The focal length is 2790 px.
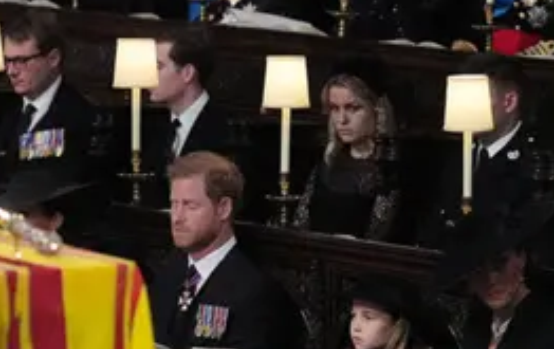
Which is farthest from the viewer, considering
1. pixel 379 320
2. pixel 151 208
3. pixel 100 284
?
pixel 151 208

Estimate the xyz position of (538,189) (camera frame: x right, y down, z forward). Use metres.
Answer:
(0.99, 0.06, 10.58)

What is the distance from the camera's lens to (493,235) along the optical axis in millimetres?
8755

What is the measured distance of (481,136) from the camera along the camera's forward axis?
1089 cm

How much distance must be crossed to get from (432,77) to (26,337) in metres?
6.51

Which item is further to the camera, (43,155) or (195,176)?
(43,155)

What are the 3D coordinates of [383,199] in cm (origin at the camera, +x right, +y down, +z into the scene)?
(42, 10, 1090)

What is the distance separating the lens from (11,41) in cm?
1168

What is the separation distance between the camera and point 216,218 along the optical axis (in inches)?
368

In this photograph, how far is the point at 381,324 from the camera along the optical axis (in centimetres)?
882

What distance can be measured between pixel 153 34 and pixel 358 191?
7.29 ft

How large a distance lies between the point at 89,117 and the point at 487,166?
184 centimetres

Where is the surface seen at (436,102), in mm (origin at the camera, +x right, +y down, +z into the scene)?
(665, -300, 11645)

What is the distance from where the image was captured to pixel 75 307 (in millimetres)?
5314

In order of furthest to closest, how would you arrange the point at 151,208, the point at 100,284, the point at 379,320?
the point at 151,208, the point at 379,320, the point at 100,284

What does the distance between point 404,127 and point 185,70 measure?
3.14ft

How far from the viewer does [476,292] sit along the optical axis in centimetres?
879

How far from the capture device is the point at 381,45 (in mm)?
11798

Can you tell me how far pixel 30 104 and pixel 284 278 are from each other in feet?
7.33

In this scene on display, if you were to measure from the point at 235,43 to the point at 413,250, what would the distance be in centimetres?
318

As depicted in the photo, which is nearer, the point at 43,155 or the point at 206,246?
the point at 206,246

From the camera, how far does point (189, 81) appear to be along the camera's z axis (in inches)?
451

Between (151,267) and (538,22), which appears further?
(538,22)
